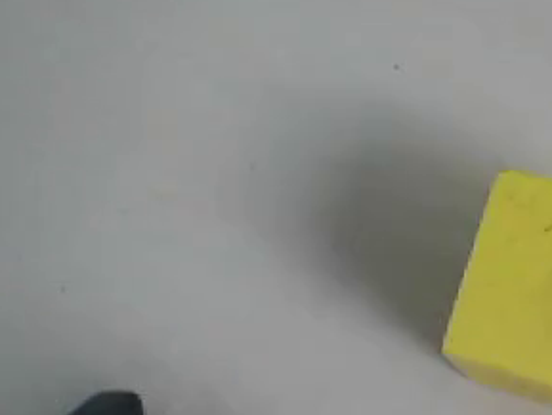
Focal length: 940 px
Q1. How far is point (x=75, y=88) from where the picture was taken?
[A] 43 centimeters
[B] 84 centimeters
A1. [A] 43 centimeters

Q2. Measure the straight-line distance from point (x=291, y=257) to point (x=75, y=88).
[A] 26 centimeters
[B] 14 centimeters
A2. [B] 14 centimeters

Q3. Find the distance between point (x=226, y=207) and the camera.
[A] 131 centimeters
[B] 21 centimeters
[C] 71 centimeters
[D] 38 centimeters
A3. [D] 38 centimeters

Q4. How far is point (x=42, y=326) from me, looking through this camera?
[A] 121 centimeters
[B] 69 centimeters
[C] 39 centimeters
A4. [C] 39 centimeters

Q5. From the camera, how far is point (x=444, y=213)?
[A] 35 centimeters
[B] 21 centimeters
A5. [A] 35 centimeters

Q6. Distance of point (x=42, y=326) relative to point (x=547, y=14)?
[A] 33 centimeters
[B] 24 centimeters
A6. [B] 24 centimeters

Q7. camera to point (x=547, y=14) distance pls
[A] 36 centimeters
[B] 58 centimeters
A7. [A] 36 centimeters

